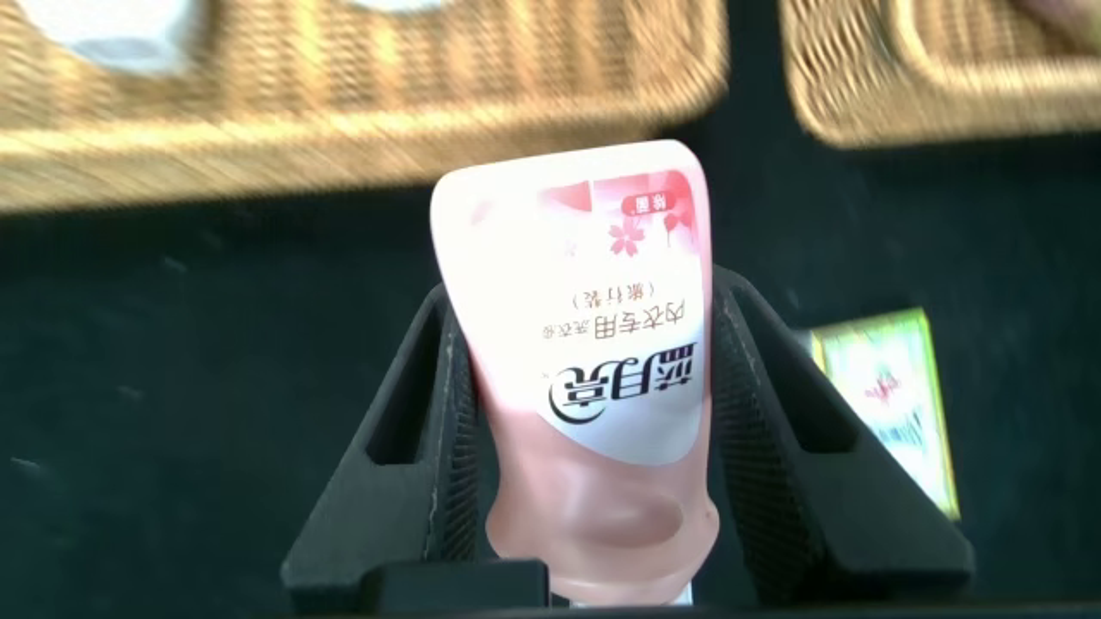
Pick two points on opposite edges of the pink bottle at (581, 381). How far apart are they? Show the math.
True size ≈ 4.4 cm
Edges: (481, 395), (710, 365)
Apparent size = sqrt((710 - 481)^2 + (395 - 365)^2) = 231 px
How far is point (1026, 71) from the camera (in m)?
0.216
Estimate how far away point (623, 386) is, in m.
0.103
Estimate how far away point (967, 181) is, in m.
0.287
